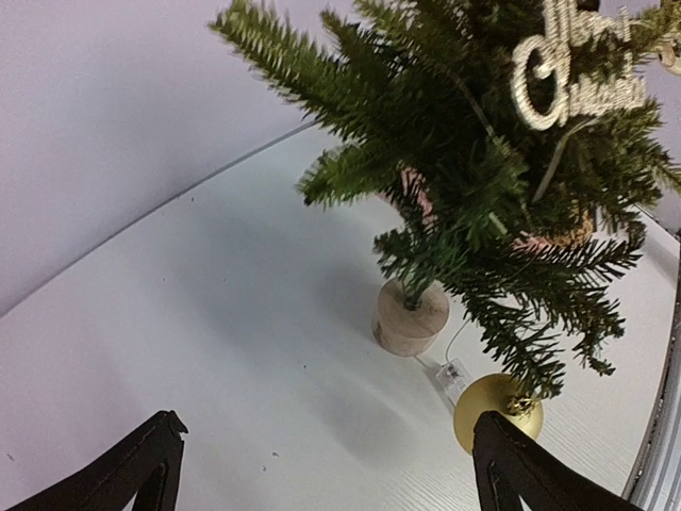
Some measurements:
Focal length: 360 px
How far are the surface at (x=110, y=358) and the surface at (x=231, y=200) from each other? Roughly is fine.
My estimate is 0.27 m.
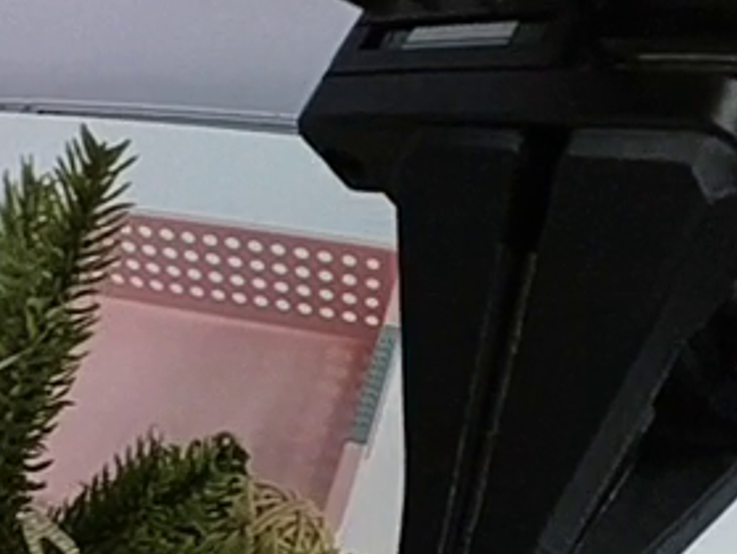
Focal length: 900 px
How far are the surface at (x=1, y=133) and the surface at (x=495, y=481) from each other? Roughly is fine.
My estimate is 0.78 m.
